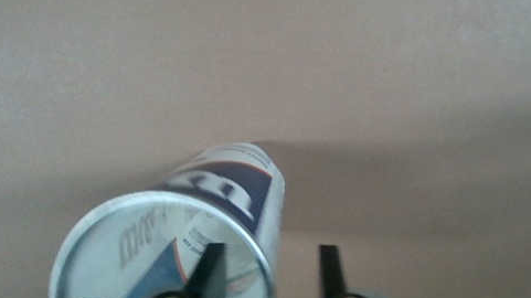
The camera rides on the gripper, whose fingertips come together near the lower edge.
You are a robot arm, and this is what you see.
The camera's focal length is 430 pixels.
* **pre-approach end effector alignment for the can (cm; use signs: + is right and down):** (-6.3, -0.4)
